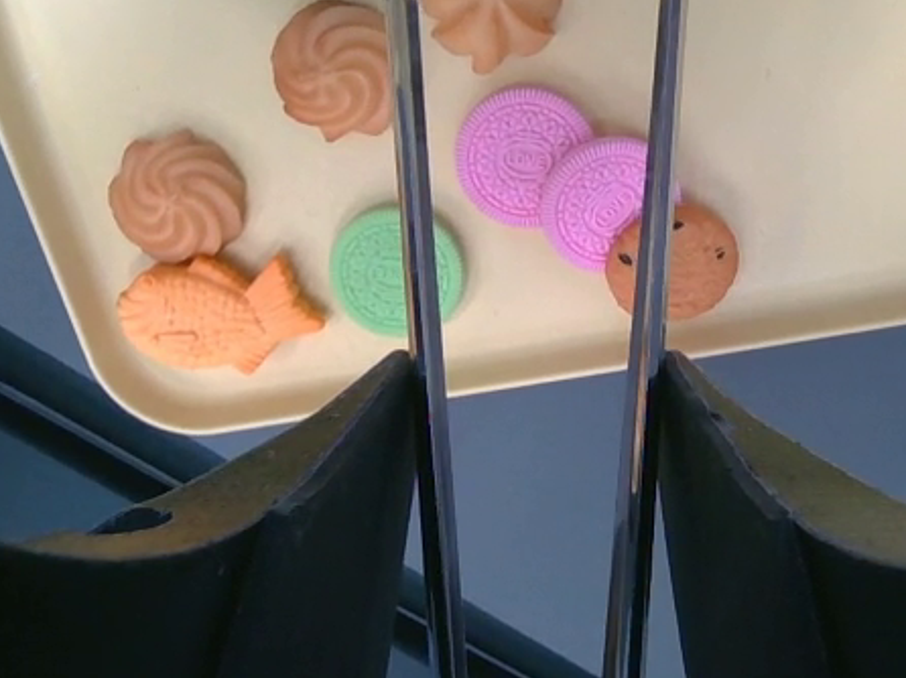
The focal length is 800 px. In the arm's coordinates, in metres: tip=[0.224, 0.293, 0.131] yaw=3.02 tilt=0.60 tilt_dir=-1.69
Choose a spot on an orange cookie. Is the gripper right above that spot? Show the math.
Orange cookie: pixel (193, 313)
Going straight down, the gripper lands at: (541, 235)
Offset right in the picture ≈ -0.110 m
Offset up in the picture ≈ -0.026 m
Picture right, in the arm's axes = (cos(yaw), sin(yaw)) = (cos(3.02), sin(3.02)) = (-0.993, 0.121)
Picture up, in the arm's axes = (-sin(yaw), cos(yaw)) = (-0.121, -0.993)
Move = offset right × picture right + offset up × picture up = -0.110 × (-0.993, 0.121) + (-0.026) × (-0.121, -0.993) = (0.112, 0.013) m
New position = tip + move = (0.224, 0.293) + (0.112, 0.013) = (0.336, 0.306) m
Distance to move = √(0.112² + 0.013²) = 0.113 m
Lined up (within 0.02 m)? 0.113 ≥ 0.02, so no
